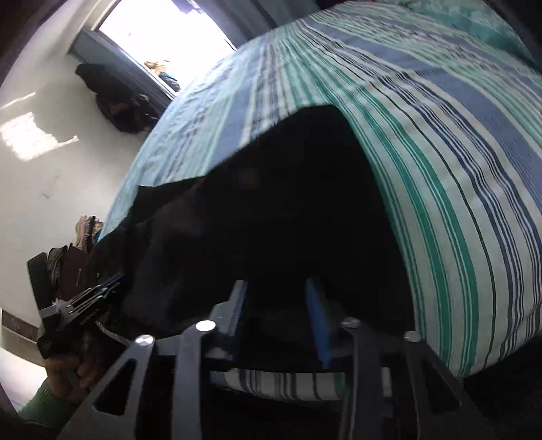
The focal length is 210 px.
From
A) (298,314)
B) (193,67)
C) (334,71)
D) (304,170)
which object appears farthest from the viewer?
(193,67)

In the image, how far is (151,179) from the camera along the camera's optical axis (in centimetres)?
42.9

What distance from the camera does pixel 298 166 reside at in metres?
0.138

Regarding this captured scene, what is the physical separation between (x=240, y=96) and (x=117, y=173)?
2153 mm

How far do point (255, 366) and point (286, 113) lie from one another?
11.12 inches

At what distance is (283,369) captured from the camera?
103 mm

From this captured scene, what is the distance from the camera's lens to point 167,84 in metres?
2.125

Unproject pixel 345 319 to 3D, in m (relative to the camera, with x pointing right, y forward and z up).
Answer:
(0.028, 0.073, -0.034)

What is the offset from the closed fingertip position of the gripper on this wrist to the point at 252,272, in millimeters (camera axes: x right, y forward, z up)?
(-15, 6, 10)

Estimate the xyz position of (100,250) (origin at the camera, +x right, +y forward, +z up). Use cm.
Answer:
(-34.2, 30.6, -3.6)

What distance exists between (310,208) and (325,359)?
0.092m

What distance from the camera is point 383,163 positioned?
13.5 centimetres

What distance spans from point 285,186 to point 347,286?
7.6cm

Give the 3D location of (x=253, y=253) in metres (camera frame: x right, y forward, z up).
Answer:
(-0.013, 0.137, -0.013)

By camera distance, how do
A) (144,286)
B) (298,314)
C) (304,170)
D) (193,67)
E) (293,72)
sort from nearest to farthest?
1. (298,314)
2. (304,170)
3. (144,286)
4. (293,72)
5. (193,67)

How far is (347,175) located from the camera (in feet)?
0.436

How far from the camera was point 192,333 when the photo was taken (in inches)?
2.59

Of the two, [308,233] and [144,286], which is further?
[144,286]

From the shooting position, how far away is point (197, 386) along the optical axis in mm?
43

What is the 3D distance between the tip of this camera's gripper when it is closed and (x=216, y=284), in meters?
0.046

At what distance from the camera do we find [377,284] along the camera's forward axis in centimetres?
10.2

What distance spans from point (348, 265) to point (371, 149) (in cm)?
9.9

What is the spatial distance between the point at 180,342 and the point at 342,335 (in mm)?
58

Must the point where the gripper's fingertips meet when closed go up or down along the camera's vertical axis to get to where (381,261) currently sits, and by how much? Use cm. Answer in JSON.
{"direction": "up", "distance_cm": 2.0}

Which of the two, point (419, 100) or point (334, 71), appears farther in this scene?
point (334, 71)

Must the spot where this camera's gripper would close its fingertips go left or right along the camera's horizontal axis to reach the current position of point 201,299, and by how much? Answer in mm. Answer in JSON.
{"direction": "left", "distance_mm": 58}

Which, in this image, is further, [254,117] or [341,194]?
[254,117]
